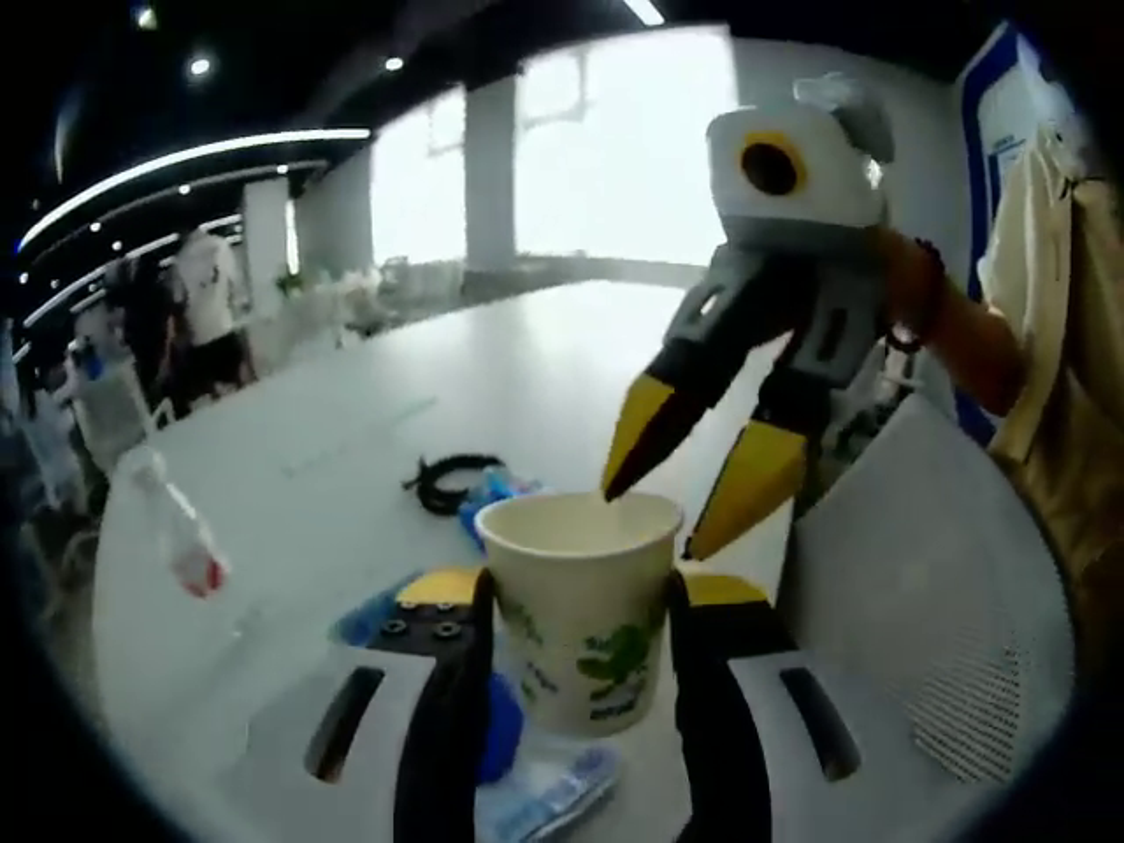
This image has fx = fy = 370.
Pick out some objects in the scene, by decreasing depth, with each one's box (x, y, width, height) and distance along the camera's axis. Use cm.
- white mesh chair: [378, 260, 86, 63]; 252.1 cm
- white mesh chair: [281, 286, 56, 74]; 172.1 cm
- black coiled cable: [402, 455, 102, 61]; 36.7 cm
- blue plastic packet: [458, 467, 86, 86]; 33.9 cm

